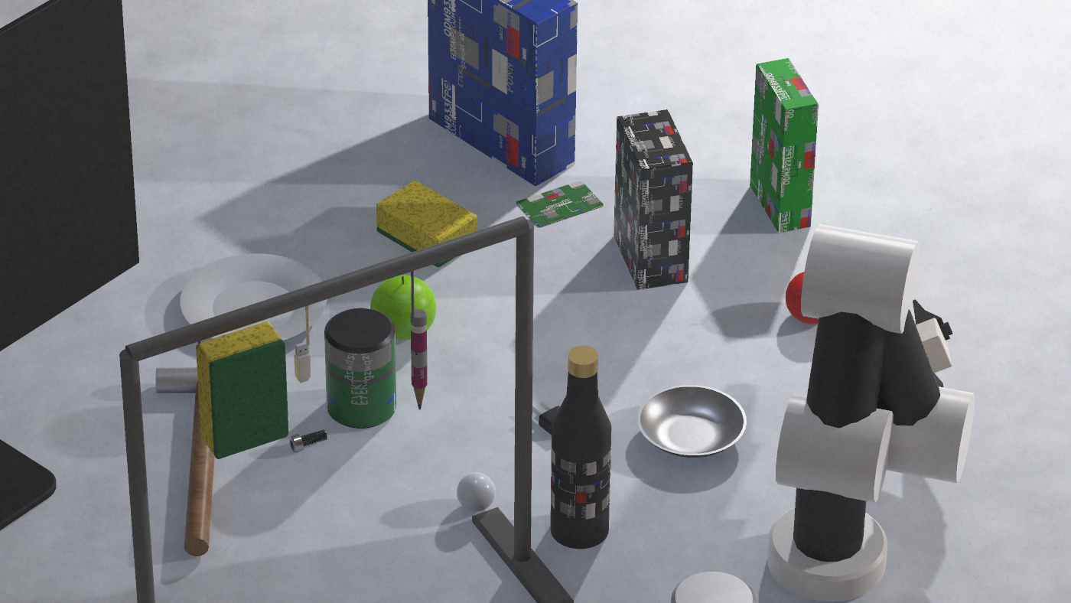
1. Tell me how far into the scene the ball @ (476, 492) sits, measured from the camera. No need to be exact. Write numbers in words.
fourteen feet
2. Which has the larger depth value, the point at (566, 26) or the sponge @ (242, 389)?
the point at (566, 26)
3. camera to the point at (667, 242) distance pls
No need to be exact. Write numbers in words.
fifteen feet
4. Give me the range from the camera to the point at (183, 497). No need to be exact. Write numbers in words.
fourteen feet
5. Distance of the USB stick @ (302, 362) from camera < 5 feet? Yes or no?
no
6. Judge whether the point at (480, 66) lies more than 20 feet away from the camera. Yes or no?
no
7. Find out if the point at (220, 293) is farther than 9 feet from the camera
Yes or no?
yes
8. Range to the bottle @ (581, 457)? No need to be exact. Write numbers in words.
thirteen feet
